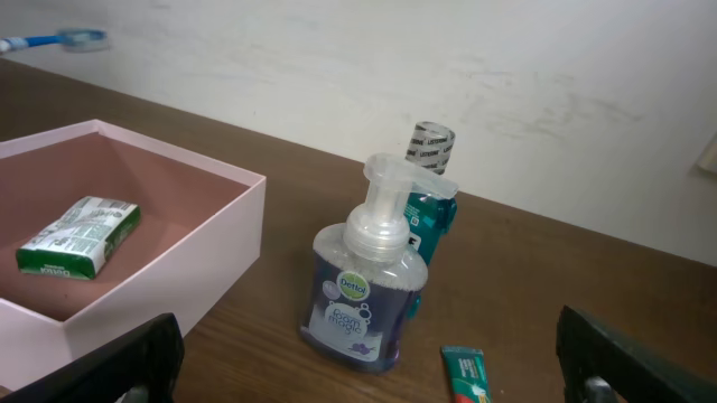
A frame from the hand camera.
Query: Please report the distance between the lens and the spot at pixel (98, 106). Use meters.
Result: Around 0.621 m.
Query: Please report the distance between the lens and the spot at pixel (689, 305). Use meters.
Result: Around 0.465 m.
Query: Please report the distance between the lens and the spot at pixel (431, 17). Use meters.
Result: Around 0.528 m.
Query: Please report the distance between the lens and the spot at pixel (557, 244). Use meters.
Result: Around 0.534 m.
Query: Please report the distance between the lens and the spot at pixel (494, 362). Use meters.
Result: Around 0.316 m.
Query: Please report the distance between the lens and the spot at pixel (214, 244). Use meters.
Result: Around 0.283 m.
